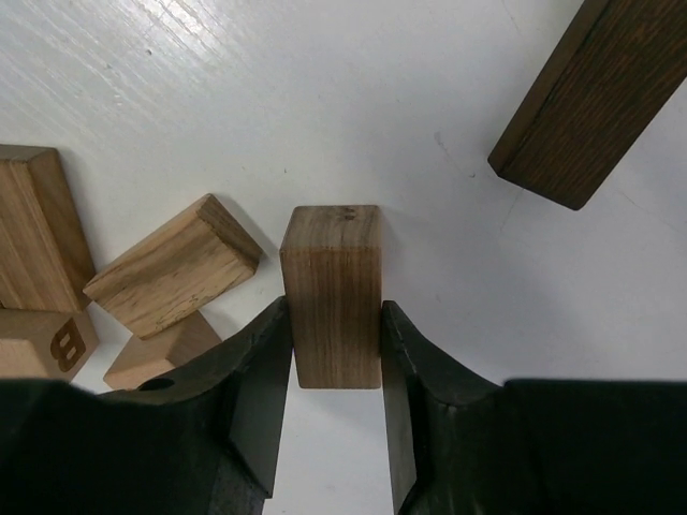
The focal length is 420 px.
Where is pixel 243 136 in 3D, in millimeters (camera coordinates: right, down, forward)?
(-35, -38, 134)

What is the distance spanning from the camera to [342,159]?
137 millimetres

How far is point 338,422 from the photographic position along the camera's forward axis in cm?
20.9

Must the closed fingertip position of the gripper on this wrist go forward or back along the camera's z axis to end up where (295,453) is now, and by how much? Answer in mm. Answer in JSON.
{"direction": "forward", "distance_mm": 75}

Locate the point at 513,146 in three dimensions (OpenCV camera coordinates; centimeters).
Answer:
(4.6, -3.1, 12.0)

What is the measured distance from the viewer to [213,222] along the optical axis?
138 mm

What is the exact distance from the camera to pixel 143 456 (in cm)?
5.1

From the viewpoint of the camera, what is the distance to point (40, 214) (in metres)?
0.14

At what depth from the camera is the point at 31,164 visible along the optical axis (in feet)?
0.42

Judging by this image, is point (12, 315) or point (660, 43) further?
point (12, 315)

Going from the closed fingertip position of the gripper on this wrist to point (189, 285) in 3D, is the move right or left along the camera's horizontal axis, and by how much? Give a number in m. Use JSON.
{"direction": "left", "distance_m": 0.052}

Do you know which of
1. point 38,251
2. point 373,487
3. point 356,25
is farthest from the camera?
point 373,487

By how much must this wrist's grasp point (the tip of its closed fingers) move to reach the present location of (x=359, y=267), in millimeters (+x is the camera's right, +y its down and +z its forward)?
(7, -15, -26)

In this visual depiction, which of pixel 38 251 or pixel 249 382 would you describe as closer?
pixel 249 382

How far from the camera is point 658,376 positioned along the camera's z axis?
186 millimetres

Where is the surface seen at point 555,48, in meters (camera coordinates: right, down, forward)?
(0.057, -0.058, 0.117)

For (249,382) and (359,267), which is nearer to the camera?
(249,382)

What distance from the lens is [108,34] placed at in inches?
4.69

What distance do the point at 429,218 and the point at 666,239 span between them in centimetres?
8.6

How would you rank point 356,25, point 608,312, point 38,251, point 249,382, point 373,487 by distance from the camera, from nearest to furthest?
point 249,382 < point 356,25 < point 38,251 < point 608,312 < point 373,487

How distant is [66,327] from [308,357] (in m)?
0.10

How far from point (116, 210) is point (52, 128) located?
0.03 metres

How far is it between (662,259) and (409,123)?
0.355 feet

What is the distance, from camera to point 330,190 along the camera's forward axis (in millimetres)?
143

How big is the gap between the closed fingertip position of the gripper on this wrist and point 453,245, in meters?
0.05

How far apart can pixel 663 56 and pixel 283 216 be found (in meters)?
0.12

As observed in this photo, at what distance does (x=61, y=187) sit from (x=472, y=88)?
13.7 centimetres
